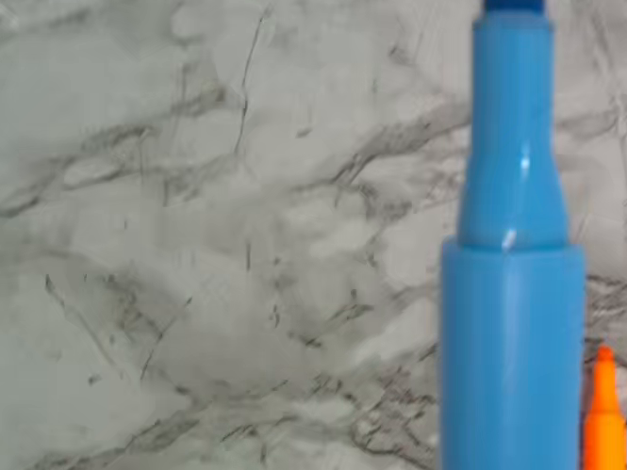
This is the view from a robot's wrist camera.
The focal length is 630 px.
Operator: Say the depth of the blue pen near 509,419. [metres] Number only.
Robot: 0.054
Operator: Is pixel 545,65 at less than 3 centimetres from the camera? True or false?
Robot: false
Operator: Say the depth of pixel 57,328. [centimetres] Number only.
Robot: 31.0
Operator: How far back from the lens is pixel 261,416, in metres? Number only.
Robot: 0.263
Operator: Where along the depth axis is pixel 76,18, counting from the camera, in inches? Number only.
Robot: 15.1
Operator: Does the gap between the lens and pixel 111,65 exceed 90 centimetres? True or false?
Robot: false
